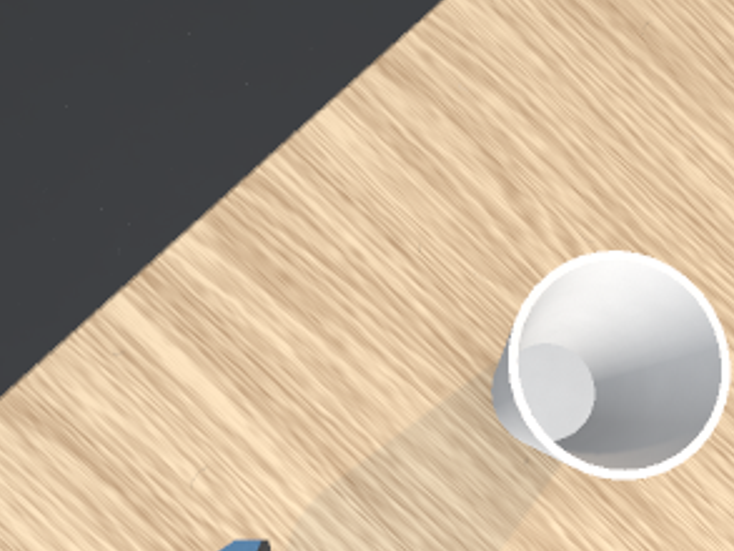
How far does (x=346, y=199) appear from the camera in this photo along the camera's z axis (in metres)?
0.347

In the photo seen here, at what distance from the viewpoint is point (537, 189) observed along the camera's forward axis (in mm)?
346

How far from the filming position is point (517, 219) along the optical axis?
34.3 centimetres

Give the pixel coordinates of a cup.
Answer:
[615, 366]

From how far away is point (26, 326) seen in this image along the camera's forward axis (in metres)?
1.135

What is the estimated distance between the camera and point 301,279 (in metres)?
0.338

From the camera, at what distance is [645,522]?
306 mm
